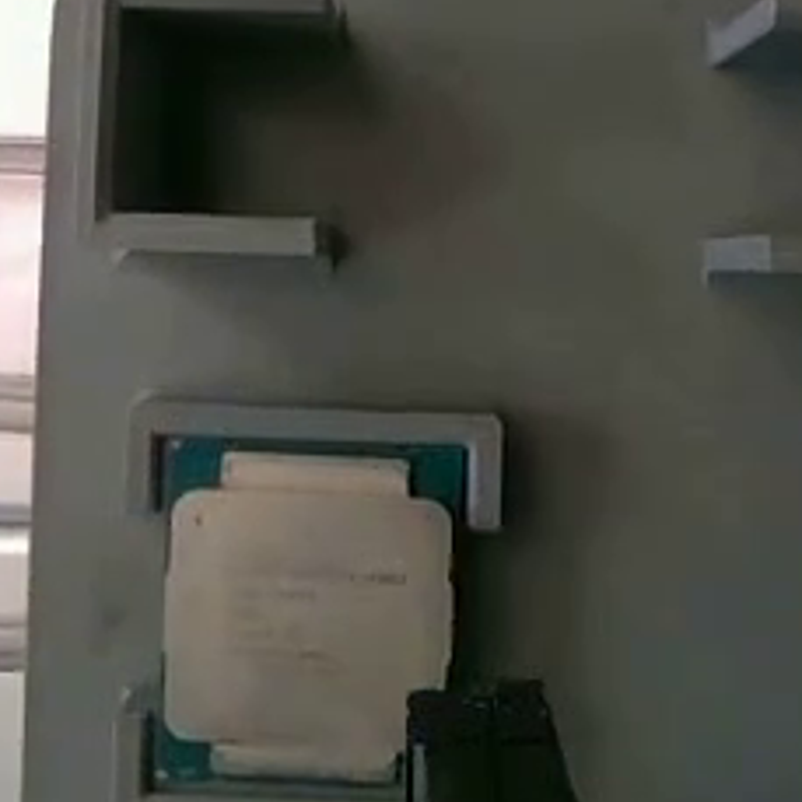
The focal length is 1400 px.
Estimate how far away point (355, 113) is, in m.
0.226
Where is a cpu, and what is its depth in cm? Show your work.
Location: (306, 621)
Opposite edges: (301, 781), (314, 452)
Span in the image = √((314 - 301)² + (781 - 452)²) = 329 px
Physical span ≈ 5.1 cm
Distance from the camera = focal length × physical span / span in the image = 1400 × 5.1 / 329 = 21.7 cm
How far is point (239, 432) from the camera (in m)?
0.214
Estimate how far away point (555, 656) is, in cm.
22.3
